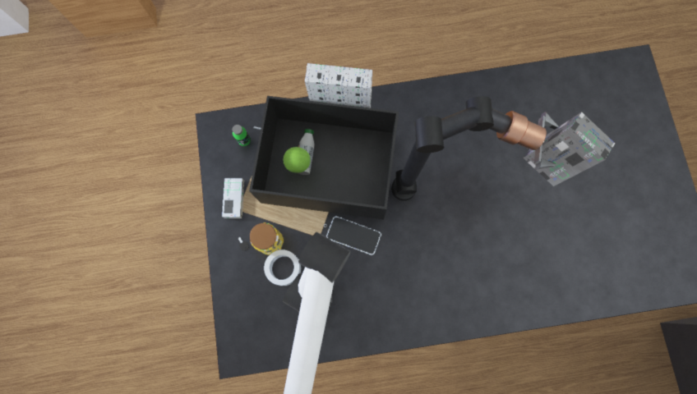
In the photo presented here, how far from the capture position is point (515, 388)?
2130mm

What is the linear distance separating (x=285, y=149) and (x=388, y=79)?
1.02m

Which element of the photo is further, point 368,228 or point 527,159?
point 368,228

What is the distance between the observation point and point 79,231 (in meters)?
2.32

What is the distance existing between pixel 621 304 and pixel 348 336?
0.84 meters

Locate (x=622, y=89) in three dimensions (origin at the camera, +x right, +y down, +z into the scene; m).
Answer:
(0.918, -0.362, 1.650)

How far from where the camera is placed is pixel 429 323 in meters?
1.50

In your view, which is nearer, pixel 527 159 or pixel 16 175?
pixel 527 159

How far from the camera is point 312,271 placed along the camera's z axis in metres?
1.23

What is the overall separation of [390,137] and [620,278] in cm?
83.7

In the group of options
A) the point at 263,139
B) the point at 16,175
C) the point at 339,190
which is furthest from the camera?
the point at 16,175

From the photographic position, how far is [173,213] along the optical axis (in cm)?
233.4

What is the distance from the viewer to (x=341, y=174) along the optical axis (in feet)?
5.26

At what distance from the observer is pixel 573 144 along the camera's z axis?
45.55 inches

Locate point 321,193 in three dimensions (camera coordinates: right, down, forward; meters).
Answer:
(-0.086, -0.012, 1.590)

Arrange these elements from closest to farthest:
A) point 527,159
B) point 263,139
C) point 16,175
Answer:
point 527,159, point 263,139, point 16,175

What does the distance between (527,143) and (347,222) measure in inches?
24.15

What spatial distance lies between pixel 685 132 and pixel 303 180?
6.362 feet

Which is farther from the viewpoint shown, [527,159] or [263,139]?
[263,139]

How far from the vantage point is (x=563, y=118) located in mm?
1632

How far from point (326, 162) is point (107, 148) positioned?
137.4cm

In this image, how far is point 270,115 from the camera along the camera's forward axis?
154.1 centimetres

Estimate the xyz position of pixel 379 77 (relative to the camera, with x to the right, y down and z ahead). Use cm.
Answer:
(15.4, -59.8, 246.2)
